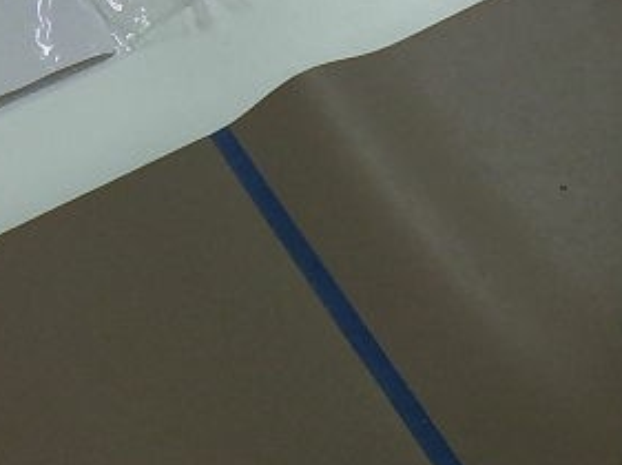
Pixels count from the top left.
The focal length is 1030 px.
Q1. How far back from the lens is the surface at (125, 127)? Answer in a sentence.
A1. The range from the camera to the surface at (125, 127) is 0.647 m.

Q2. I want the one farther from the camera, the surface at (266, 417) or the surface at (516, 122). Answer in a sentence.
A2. As for the surface at (266, 417) and the surface at (516, 122), the farther away is the surface at (516, 122).

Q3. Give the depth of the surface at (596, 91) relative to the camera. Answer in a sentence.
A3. The camera is separated from the surface at (596, 91) by 0.503 m.

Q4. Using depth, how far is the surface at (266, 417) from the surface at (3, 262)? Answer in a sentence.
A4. The vector from the surface at (266, 417) to the surface at (3, 262) has a length of 0.143 m.

